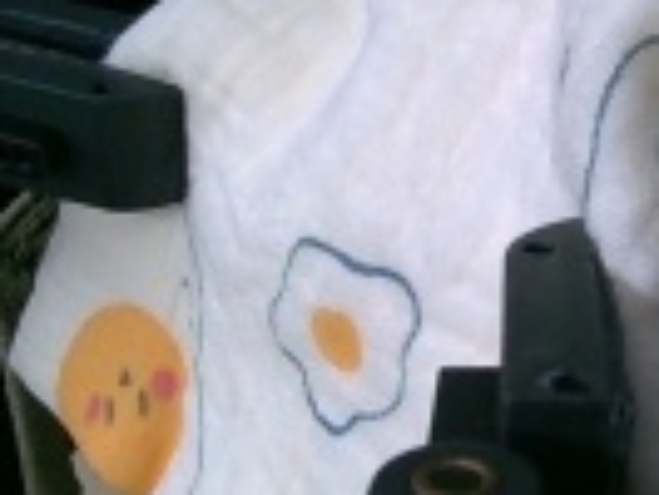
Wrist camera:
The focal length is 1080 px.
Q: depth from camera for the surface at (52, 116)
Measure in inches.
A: It's about 7.1 in away.
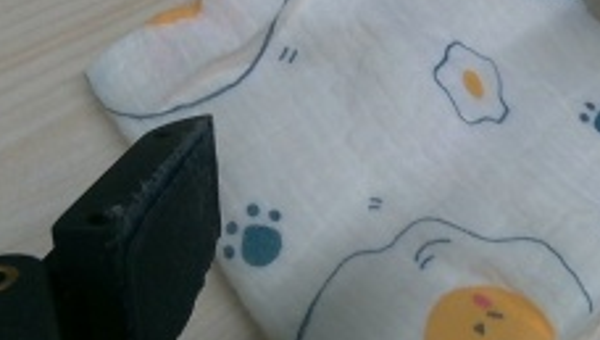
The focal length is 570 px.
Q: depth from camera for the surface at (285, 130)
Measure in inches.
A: It's about 6.3 in away.
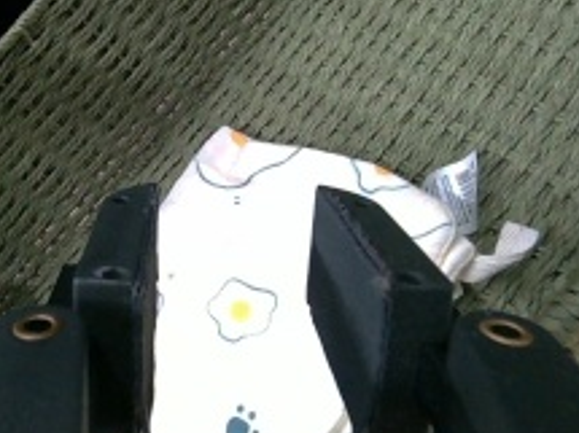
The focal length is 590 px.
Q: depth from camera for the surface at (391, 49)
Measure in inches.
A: It's about 12.2 in away.
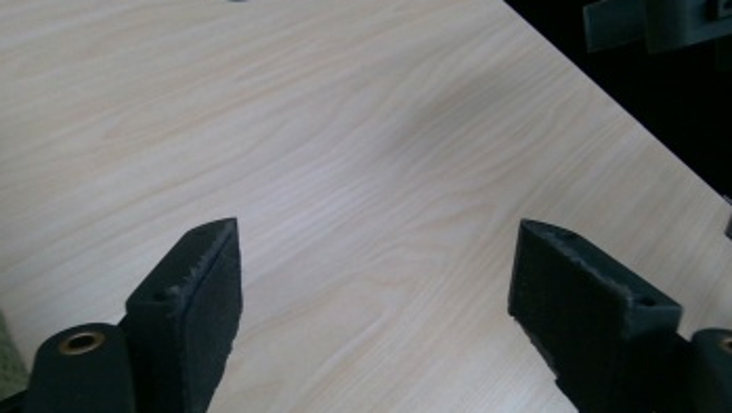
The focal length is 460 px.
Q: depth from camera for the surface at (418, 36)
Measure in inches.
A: It's about 16.4 in away.
